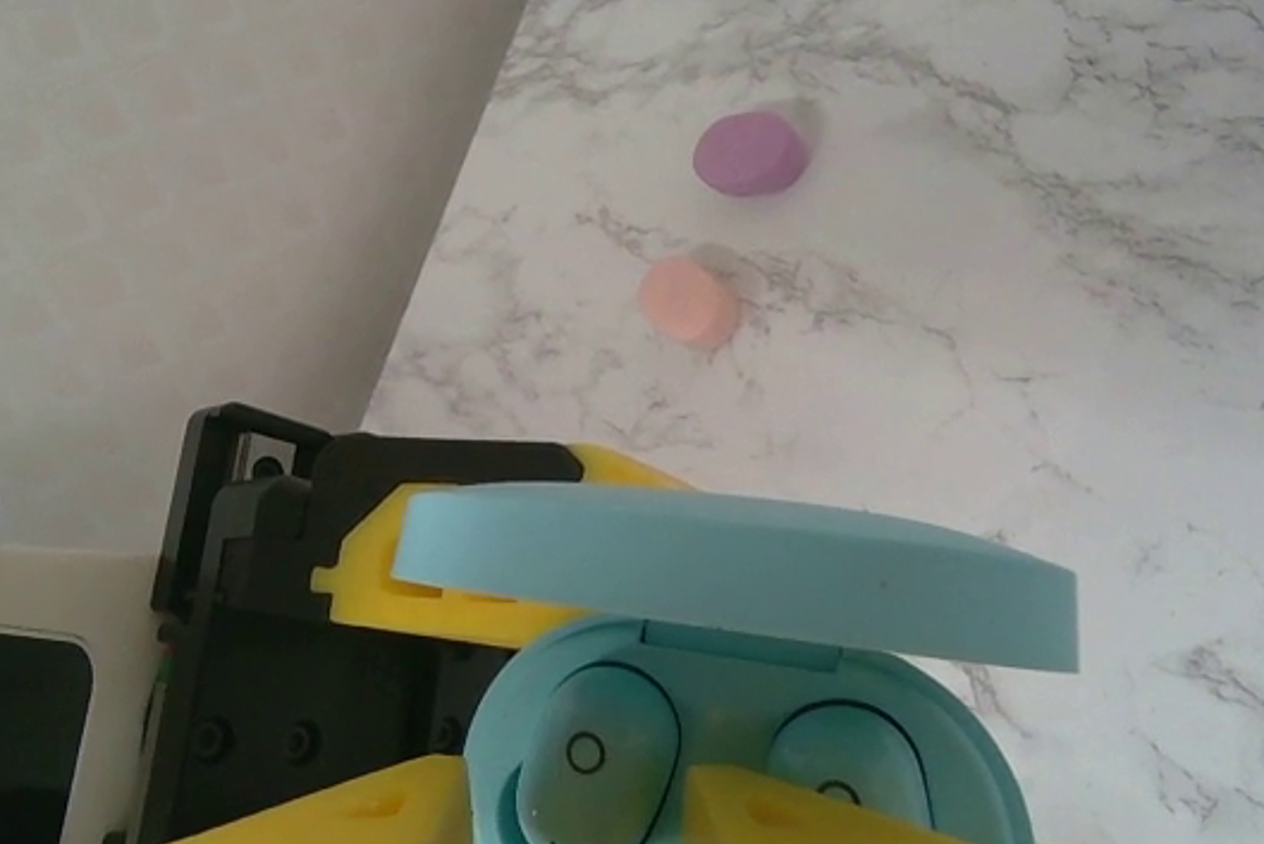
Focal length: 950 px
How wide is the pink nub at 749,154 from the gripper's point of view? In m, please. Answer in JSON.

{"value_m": 0.044}

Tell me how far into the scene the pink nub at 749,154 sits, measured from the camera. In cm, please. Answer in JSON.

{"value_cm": 49.8}

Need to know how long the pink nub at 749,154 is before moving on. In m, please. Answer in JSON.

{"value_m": 0.062}

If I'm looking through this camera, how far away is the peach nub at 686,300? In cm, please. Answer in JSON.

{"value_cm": 50.1}

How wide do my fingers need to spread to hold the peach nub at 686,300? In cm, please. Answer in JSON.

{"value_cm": 4.0}

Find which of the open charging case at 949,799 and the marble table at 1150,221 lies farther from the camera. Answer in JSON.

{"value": "marble table"}

